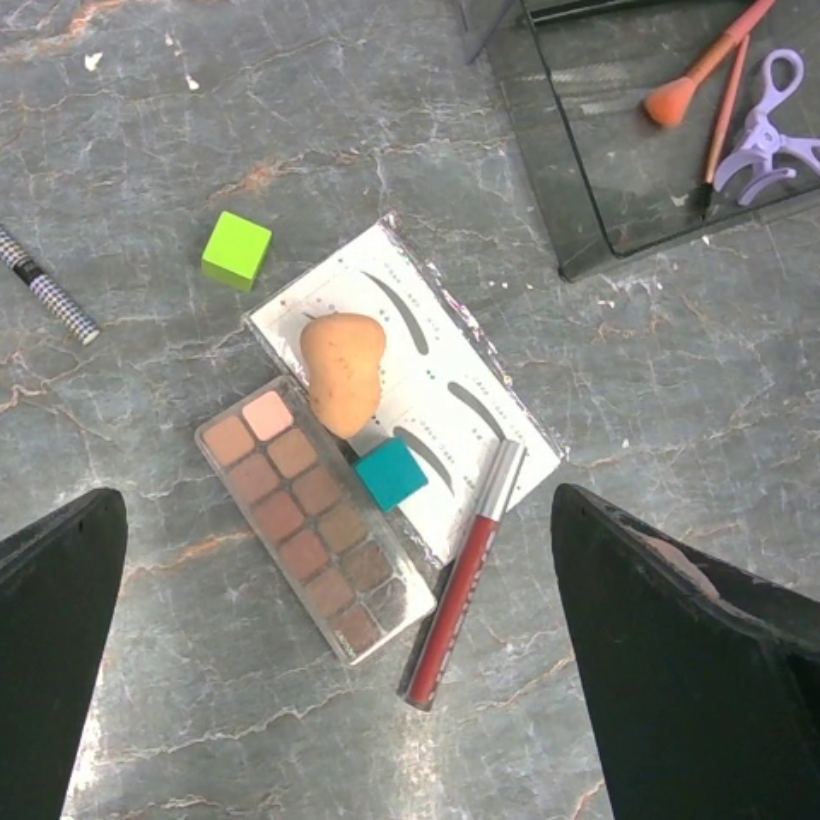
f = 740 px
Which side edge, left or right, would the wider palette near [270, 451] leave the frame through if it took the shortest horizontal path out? left
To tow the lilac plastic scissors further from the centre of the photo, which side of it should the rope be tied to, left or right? right
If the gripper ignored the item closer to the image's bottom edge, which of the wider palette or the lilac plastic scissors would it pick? the lilac plastic scissors
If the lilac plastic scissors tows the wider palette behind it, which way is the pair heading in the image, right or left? right
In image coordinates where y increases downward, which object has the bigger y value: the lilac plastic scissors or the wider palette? the wider palette
